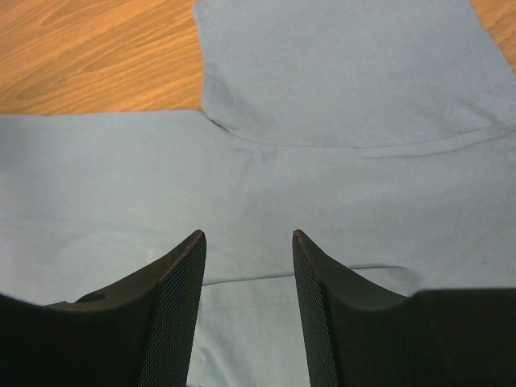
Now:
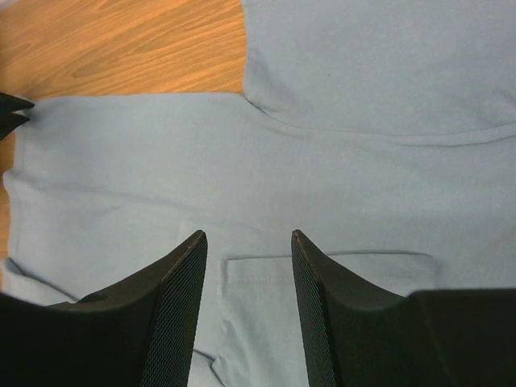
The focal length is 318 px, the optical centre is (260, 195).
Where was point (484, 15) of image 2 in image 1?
[438, 24]
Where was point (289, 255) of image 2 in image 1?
[264, 276]
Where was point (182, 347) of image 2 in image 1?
on the gripper
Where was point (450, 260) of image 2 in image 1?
[424, 271]
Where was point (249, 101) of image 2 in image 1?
[210, 118]
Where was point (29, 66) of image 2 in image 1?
out of view
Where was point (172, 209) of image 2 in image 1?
[138, 235]
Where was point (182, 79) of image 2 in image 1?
[137, 98]
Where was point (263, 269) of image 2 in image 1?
[238, 293]
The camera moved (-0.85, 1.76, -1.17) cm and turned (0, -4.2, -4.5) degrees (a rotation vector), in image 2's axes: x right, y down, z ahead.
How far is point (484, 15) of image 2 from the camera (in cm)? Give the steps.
In image 1: (438, 24)
Lens distortion: small
Without the rotation = (438, 24) rotated by (0, 4.2, 4.5) degrees = (484, 32)
Disparity in y = 32 - 15 = 17 px
Pixels from centre = 32 - 195 = -163 px
Depth = (focal length · move down - pixels from centre · move ahead) / disparity = (318 · 1.76 - (-163) · (-1.17)) / 17 = (559.68 - 190.71) / 17 = 368.97 / 17 = 21.7 cm
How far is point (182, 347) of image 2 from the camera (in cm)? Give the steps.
In image 1: it moves with the camera, so can't triangulate
Estimated depth ≈ 10.3 cm
